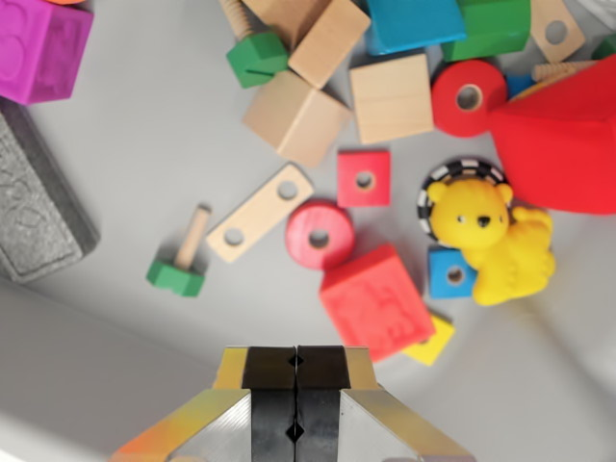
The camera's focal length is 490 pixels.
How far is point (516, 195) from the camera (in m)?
0.320
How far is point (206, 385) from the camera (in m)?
0.339
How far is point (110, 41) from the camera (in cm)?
30.1
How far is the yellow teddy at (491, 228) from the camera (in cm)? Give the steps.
Real span: about 7.6 cm
Endpoints: (488, 183), (497, 303)
Span in the image = sqrt((497 - 488)^2 + (303 - 183)^2) = 120 px
Distance = focal length * real span / span in the image = 490 * 7.6 / 120 = 31.0 cm
